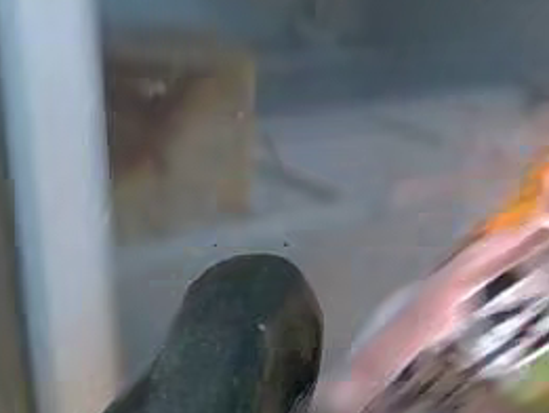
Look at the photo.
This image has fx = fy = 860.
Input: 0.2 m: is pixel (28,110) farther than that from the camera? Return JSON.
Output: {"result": false}
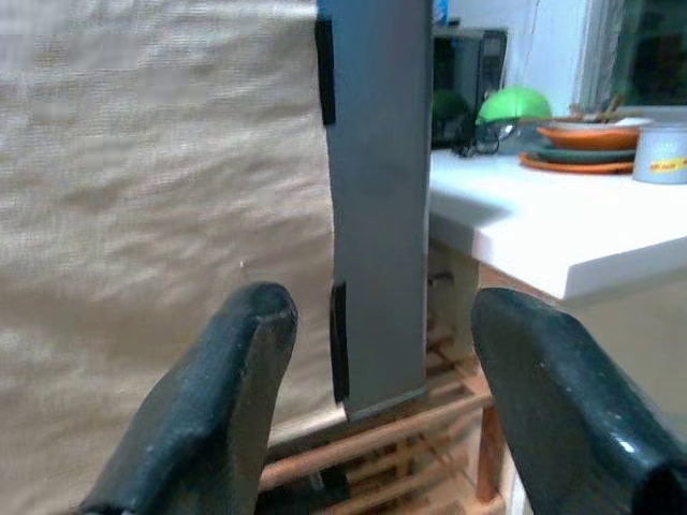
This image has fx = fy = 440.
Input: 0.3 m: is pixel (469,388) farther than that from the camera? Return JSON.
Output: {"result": true}
